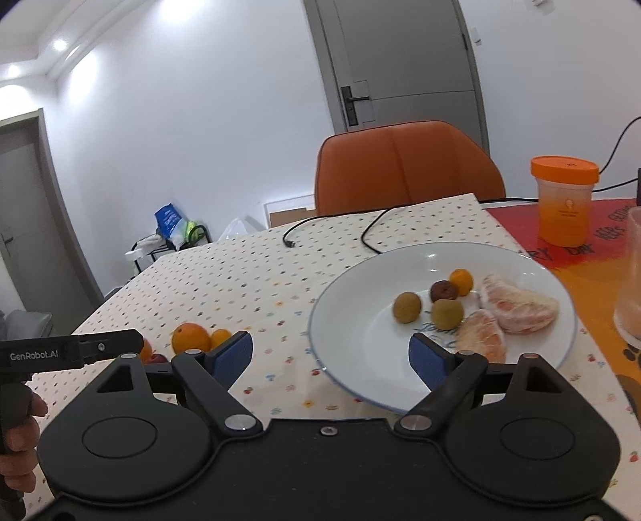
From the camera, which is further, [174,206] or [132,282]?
[174,206]

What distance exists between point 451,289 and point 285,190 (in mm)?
1690

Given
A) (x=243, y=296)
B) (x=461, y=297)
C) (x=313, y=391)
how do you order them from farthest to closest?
(x=243, y=296) > (x=461, y=297) > (x=313, y=391)

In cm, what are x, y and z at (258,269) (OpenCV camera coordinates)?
(-10.6, 0.5, 44.0)

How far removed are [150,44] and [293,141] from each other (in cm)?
138.5

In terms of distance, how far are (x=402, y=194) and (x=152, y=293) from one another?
1.933 ft

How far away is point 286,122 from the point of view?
63.92 inches

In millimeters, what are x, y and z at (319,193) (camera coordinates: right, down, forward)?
(-20, -151, 612)

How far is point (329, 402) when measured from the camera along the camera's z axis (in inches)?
7.95

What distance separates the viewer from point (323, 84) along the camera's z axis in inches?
58.67

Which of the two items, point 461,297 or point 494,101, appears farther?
point 494,101

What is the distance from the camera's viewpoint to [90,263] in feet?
7.178

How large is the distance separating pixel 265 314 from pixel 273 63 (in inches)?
67.32

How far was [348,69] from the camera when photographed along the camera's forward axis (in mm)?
1433

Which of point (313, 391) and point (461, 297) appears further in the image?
point (461, 297)

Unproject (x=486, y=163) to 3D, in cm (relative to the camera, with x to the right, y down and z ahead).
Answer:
(39.2, -25.6, 64.3)

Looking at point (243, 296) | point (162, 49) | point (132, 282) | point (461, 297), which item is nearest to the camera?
point (461, 297)

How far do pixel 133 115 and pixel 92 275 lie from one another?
1524 millimetres

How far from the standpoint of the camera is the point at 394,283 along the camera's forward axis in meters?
0.291

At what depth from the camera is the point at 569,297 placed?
173 millimetres

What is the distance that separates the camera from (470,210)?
47.3cm

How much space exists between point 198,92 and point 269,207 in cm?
93.6

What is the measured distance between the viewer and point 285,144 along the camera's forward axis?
168.9 centimetres
